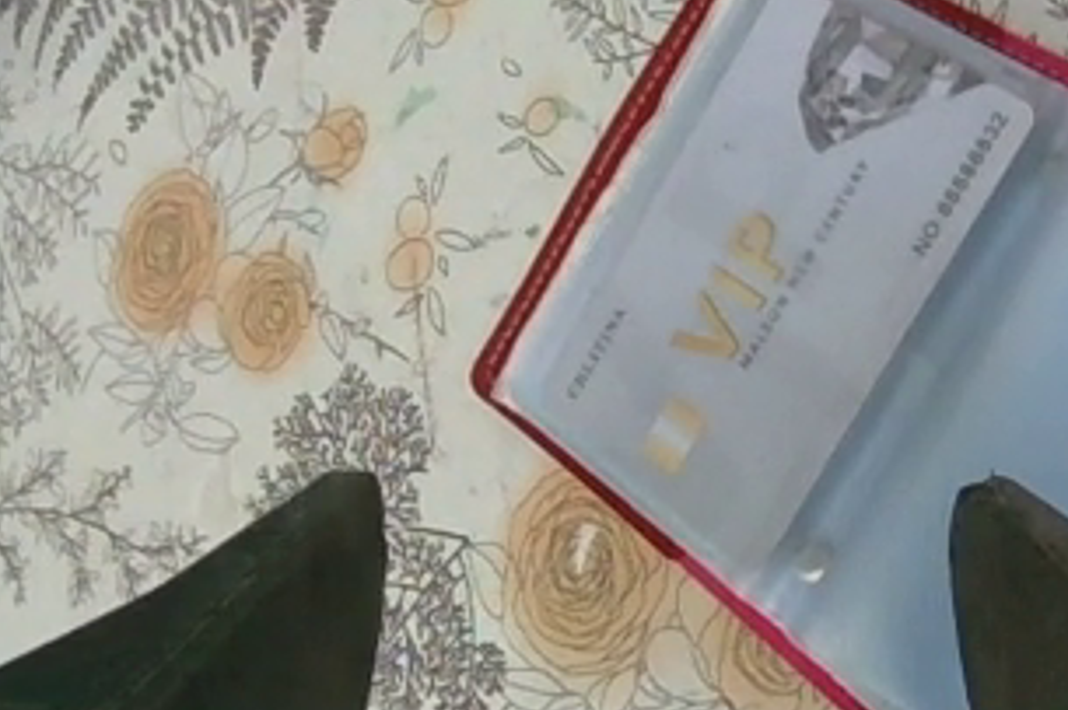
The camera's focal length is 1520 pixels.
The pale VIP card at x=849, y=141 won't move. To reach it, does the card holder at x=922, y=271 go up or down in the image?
up

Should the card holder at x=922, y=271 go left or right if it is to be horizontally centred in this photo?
left

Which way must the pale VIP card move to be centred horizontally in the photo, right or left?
left

